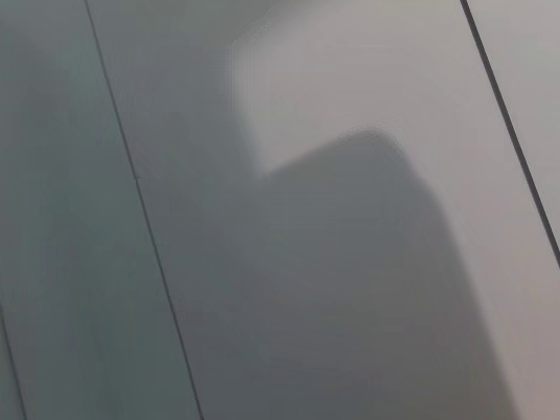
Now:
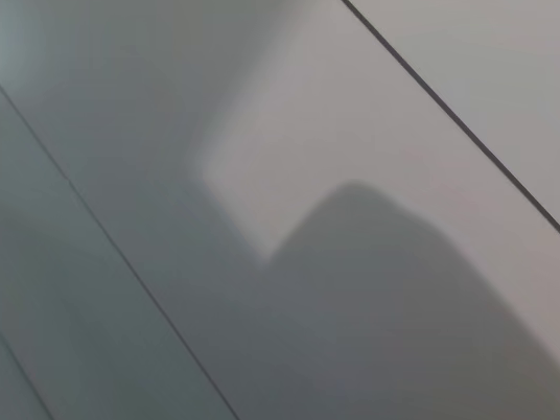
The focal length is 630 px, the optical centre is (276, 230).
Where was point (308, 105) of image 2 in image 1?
[365, 38]
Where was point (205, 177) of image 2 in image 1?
[233, 72]
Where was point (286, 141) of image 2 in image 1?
[328, 66]
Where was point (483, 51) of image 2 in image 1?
[555, 48]
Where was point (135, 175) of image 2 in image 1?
[163, 45]
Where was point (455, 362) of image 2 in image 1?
[402, 330]
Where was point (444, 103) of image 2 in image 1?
[497, 85]
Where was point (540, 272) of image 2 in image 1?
[518, 275]
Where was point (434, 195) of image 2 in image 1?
[449, 169]
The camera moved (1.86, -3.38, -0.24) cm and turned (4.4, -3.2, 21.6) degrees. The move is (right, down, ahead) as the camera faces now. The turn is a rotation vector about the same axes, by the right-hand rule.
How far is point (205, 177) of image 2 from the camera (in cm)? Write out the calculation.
Match in image 1: (233, 72)
Lens distortion: small
With the camera's turn undone = (233, 72) rotated by (-4.4, 3.2, -21.6) degrees = (223, 142)
Disparity in y = 142 - 177 = -35 px
Pixels from centre = 142 - 230 = -88 px
Depth = (focal length × move down - pixels from centre × move ahead) / disparity = (630 × (-3.38) - (-88) × (-0.24)) / (-35) = (-2129.4 - 21.12) / (-35) = -2150.52 / (-35) = 61.4 cm
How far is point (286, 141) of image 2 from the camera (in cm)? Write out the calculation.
Match in image 1: (328, 66)
Lens distortion: small
With the camera's turn undone = (328, 66) rotated by (-4.4, 3.2, -21.6) degrees = (307, 101)
Disparity in y = 101 - 141 = -40 px
Pixels from centre = 101 - 230 = -129 px
Depth = (focal length × move down - pixels from centre × move ahead) / disparity = (630 × (-3.38) - (-129) × (-0.24)) / (-40) = (-2129.4 - 30.96) / (-40) = -2160.36 / (-40) = 54.0 cm
